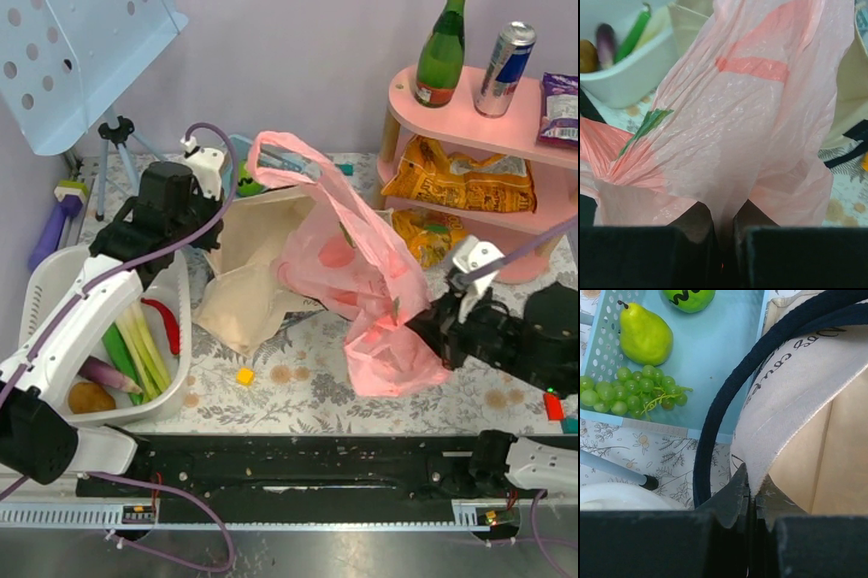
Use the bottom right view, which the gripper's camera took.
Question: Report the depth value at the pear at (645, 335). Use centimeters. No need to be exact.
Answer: 34 cm

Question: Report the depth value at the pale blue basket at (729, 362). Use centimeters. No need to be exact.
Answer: 40 cm

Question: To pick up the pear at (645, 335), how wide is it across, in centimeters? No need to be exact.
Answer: 7 cm

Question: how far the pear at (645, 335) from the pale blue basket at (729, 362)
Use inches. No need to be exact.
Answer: 5 in

